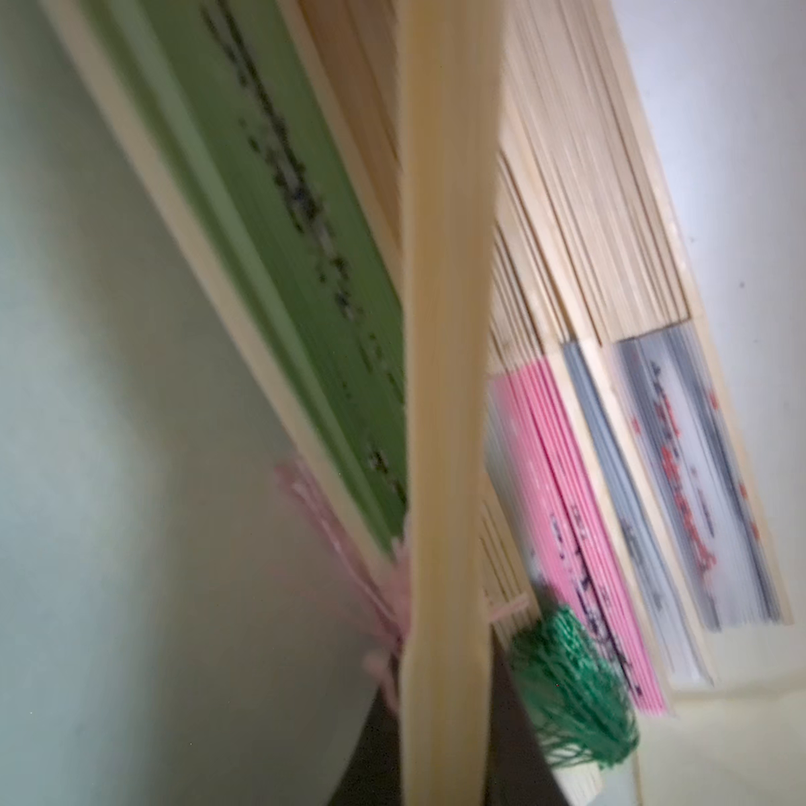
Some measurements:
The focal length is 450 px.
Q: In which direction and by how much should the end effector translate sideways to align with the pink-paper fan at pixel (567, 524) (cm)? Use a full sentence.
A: Seen from the wrist camera, the pink-paper fan at pixel (567, 524) is offset from the fingertips by 4.0 cm to the right.
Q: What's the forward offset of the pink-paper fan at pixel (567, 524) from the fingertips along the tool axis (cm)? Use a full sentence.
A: Along where the gripper points, the separation between its tips and the pink-paper fan at pixel (567, 524) is 4.1 cm.
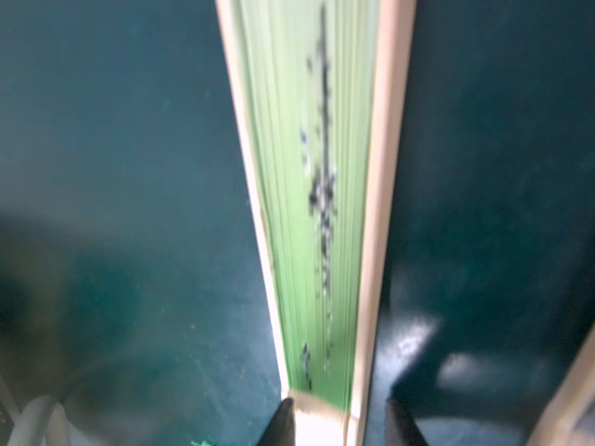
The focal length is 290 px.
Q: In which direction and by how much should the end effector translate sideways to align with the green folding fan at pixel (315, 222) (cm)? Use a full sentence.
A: Seen from the wrist camera, the green folding fan at pixel (315, 222) is offset from the fingertips by 0.4 cm to the left.
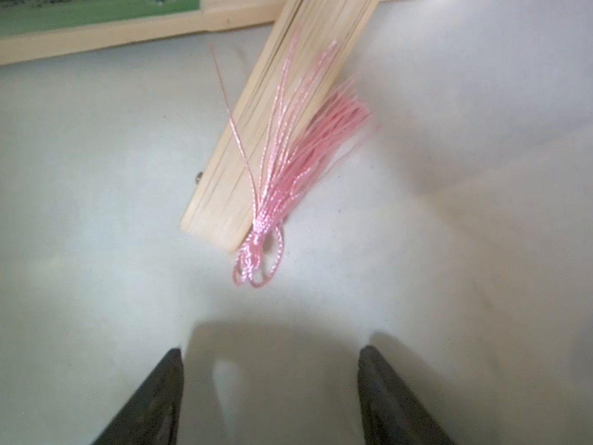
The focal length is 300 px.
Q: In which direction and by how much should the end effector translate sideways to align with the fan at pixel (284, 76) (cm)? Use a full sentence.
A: Seen from the wrist camera, the fan at pixel (284, 76) is offset from the fingertips by 0.8 cm to the right.
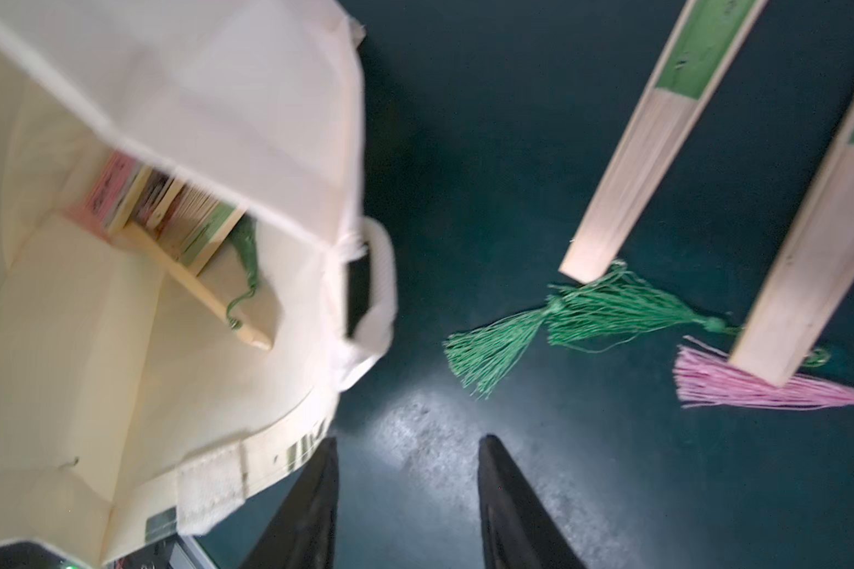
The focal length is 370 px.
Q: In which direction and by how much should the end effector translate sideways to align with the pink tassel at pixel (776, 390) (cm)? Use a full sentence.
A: Seen from the wrist camera, the pink tassel at pixel (776, 390) is offset from the fingertips by 17.8 cm to the right.
